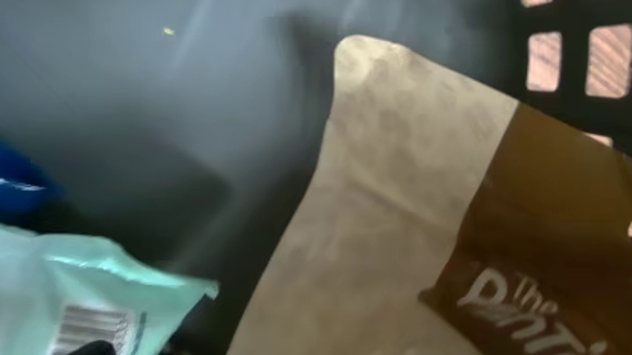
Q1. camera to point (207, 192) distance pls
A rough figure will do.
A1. Estimated at 15 cm.

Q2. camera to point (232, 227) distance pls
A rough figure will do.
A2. Estimated at 16 cm.

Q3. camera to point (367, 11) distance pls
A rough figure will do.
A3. Estimated at 15 cm.

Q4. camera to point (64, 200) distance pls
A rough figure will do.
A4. Estimated at 14 cm.

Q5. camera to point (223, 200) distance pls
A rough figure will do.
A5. Estimated at 15 cm.

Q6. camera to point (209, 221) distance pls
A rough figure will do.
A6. Estimated at 15 cm.

